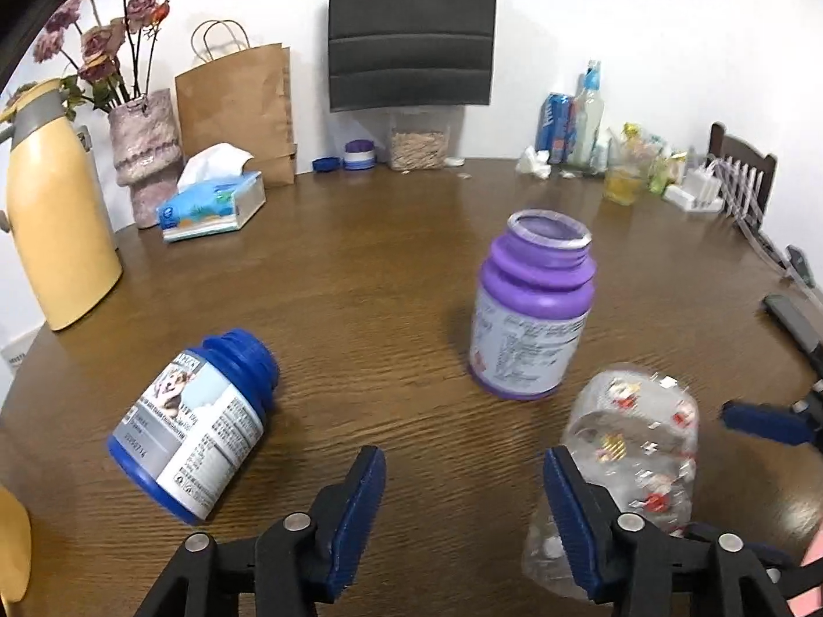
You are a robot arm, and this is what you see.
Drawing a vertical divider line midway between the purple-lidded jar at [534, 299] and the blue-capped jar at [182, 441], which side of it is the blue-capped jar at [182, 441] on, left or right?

left

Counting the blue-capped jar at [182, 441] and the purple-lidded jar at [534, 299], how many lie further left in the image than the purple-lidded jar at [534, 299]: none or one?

one

